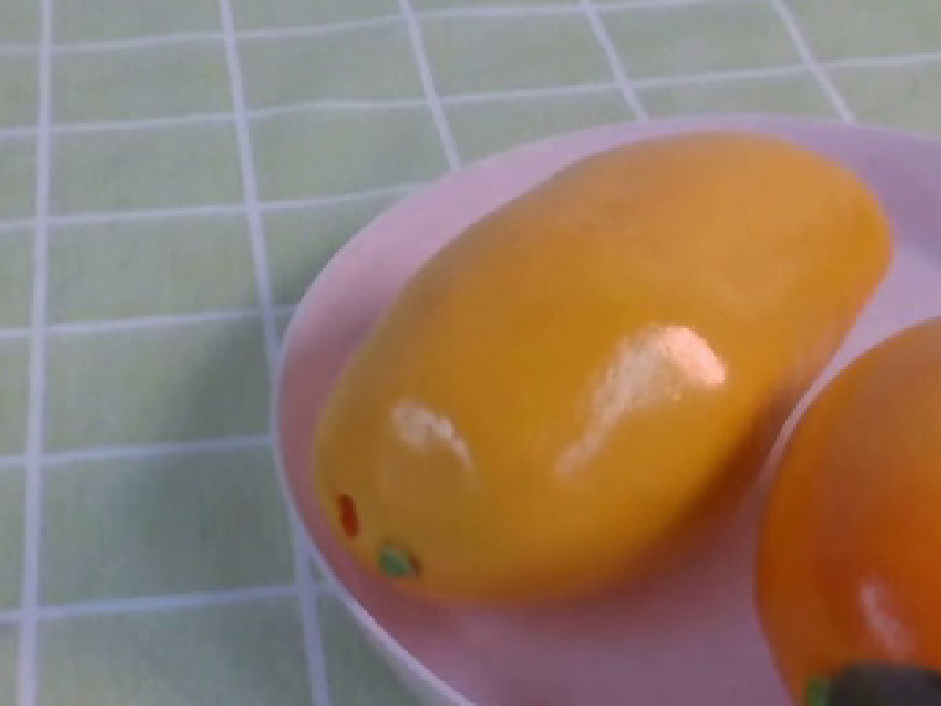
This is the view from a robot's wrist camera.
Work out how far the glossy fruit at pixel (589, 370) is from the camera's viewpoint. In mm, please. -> 248 millimetres
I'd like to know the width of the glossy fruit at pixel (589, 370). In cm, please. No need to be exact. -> 6 centimetres
